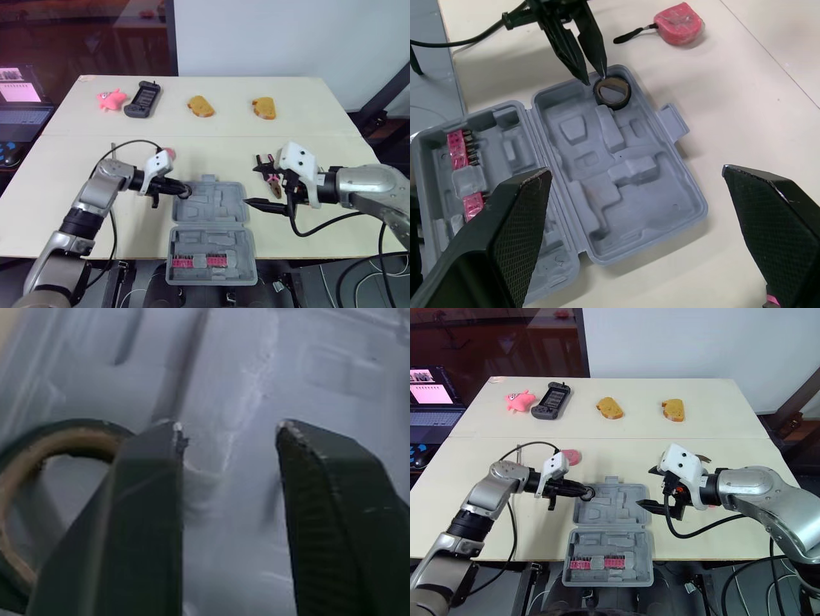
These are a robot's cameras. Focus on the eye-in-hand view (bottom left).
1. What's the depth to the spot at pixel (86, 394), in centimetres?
About 14.3cm from the camera.
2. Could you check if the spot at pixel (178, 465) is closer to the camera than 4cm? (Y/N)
N
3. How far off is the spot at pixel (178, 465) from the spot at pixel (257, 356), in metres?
About 0.080m, straight-line.
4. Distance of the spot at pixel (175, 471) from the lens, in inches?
Approximately 3.1in.
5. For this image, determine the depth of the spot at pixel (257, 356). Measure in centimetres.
It's roughly 15.4cm from the lens.
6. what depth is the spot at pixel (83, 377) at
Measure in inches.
Somewhere near 5.7in.
